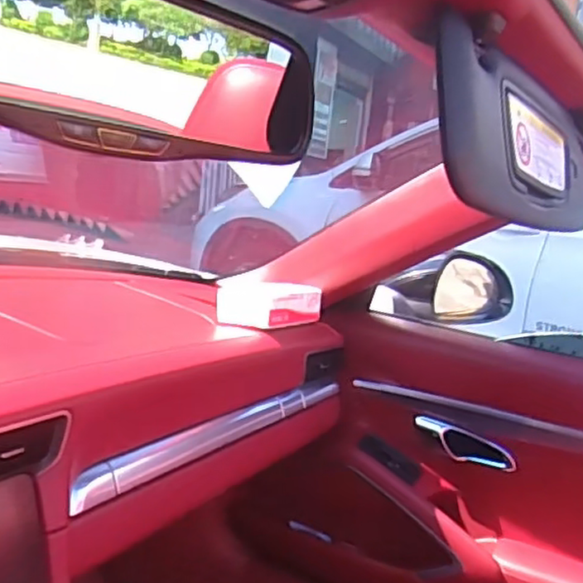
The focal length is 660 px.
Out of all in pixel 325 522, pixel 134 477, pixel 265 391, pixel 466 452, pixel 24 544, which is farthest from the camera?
pixel 325 522

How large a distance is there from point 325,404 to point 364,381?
7.7 cm

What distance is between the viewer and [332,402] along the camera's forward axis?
1.073 m

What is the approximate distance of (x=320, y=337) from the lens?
0.958 meters

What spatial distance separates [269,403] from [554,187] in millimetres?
509

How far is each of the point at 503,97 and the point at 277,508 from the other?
910 millimetres

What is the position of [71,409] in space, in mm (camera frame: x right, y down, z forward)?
(-204, 110, 607)

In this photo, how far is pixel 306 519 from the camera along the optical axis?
1.155 meters

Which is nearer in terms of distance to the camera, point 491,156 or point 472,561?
point 491,156

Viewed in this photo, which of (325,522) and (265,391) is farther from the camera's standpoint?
(325,522)

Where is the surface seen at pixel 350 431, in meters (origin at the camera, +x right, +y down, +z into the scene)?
(0.096, 0.228, 1.053)

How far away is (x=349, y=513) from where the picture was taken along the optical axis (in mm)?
1081

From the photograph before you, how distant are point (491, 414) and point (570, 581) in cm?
25.8

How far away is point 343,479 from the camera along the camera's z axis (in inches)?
41.78

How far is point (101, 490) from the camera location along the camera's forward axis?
66.4cm

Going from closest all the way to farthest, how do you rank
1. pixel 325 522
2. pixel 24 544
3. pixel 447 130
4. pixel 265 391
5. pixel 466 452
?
1. pixel 447 130
2. pixel 24 544
3. pixel 265 391
4. pixel 466 452
5. pixel 325 522

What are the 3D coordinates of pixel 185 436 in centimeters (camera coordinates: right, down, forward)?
(-12.5, 17.0, 76.7)

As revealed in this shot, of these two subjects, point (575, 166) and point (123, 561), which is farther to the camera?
point (123, 561)

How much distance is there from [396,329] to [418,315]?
3.16 inches

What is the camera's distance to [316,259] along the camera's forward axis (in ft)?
3.317

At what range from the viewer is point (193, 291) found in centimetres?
100.9

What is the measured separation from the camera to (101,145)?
1.133ft

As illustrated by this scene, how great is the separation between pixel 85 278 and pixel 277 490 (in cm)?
51.0
